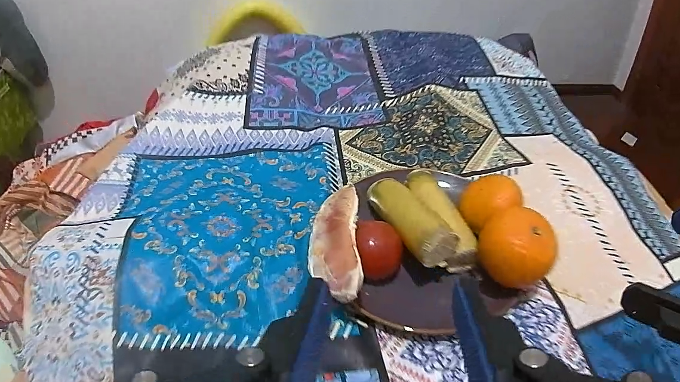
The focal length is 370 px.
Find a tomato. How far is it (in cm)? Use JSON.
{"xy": [378, 242], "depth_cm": 29.0}
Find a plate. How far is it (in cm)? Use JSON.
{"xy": [414, 304], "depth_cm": 29.2}
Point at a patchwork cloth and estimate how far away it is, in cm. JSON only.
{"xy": [182, 250], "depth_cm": 28.4}
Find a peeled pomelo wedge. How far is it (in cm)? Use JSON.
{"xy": [331, 261], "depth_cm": 26.6}
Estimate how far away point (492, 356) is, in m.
0.08
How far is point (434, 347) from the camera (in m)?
0.27
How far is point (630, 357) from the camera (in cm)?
26.3
